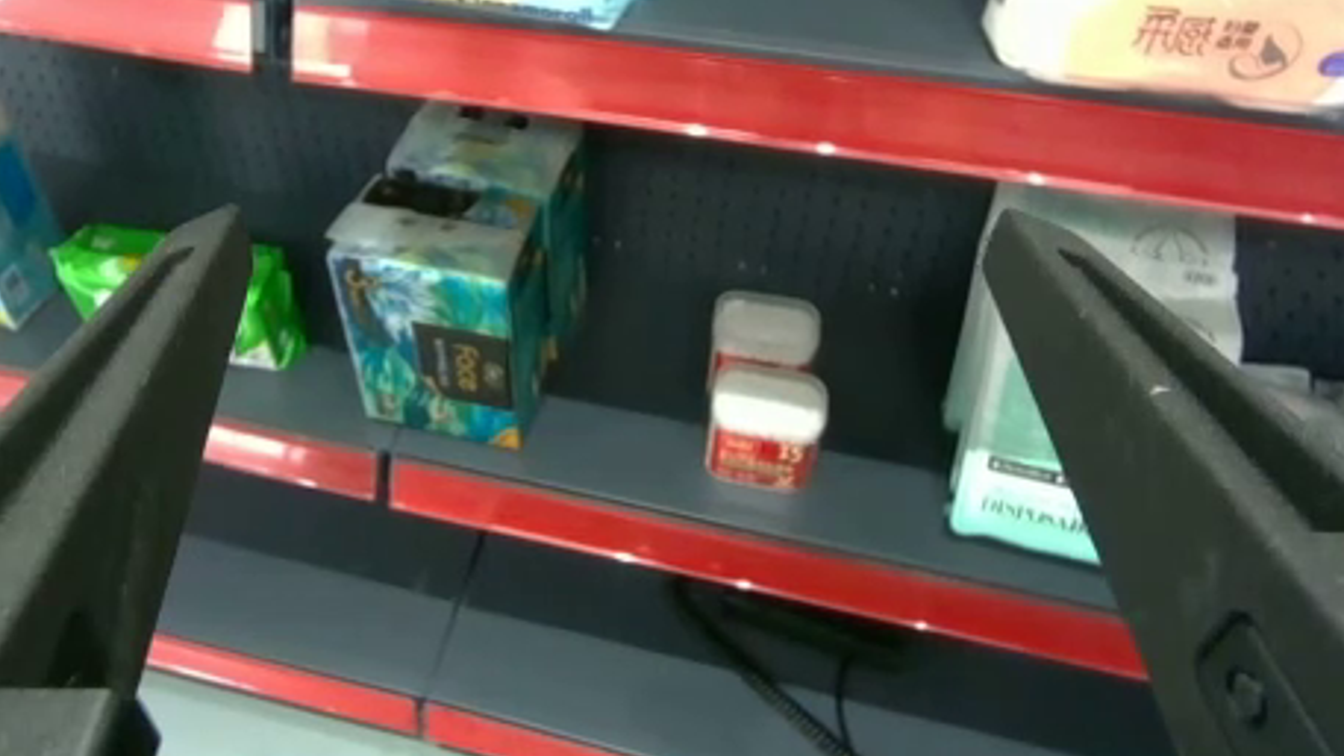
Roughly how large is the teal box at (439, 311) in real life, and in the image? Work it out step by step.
Physical span ≈ 15.3 cm
Edges: (341, 305), (546, 318)
Span in pixels = √((546 − 341)² + (318 − 305)²) = 205 px
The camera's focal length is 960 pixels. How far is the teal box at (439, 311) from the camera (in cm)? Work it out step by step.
Distance = focal length × physical span / span in pixels = 960 × 15.3 / 205 = 71.6 cm
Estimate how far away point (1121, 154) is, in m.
0.43
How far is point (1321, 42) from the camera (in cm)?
39.8
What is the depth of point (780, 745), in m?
0.95
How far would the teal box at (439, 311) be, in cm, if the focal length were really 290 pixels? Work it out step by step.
Distance = focal length × physical span / span in pixels = 290 × 15.3 / 205 = 21.6 cm
